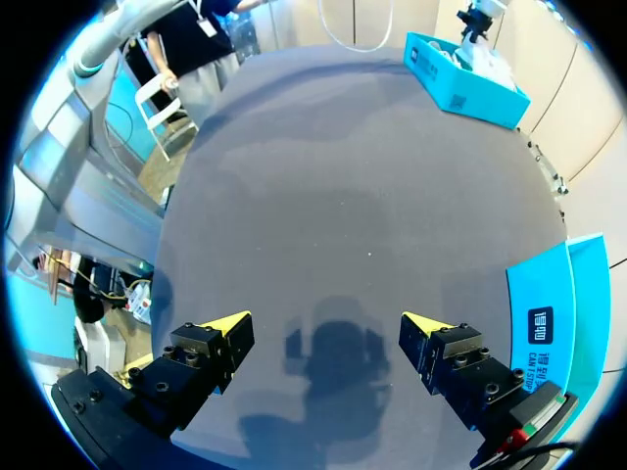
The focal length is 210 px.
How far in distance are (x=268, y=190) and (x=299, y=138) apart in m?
0.131

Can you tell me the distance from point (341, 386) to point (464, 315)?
0.202 metres

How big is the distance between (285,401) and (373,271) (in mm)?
226

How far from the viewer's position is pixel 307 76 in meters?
0.472

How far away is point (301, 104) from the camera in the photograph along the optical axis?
41.5 cm

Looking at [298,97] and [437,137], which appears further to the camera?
[298,97]

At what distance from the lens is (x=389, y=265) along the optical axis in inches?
10.85

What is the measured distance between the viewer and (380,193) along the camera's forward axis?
0.315m

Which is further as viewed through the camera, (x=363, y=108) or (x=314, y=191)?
(x=363, y=108)

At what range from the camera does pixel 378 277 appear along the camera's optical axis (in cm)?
27.2

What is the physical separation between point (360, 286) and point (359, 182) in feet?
0.543

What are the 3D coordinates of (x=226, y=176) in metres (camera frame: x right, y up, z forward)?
(-0.194, 0.124, 0.351)

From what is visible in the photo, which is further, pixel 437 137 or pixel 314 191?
pixel 437 137

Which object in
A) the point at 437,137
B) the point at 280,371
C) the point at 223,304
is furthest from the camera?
the point at 437,137

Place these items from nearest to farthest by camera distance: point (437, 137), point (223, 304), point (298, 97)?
1. point (223, 304)
2. point (437, 137)
3. point (298, 97)

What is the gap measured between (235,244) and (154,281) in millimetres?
202

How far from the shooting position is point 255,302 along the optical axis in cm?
27.0

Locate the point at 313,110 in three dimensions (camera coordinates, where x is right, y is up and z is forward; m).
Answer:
(-0.032, 0.299, 0.402)

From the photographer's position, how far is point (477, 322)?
234 mm

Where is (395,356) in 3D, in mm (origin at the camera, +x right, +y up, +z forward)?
(91, -154, 233)

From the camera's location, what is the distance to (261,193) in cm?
33.0

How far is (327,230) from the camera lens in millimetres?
299

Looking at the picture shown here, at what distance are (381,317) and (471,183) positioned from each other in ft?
0.987
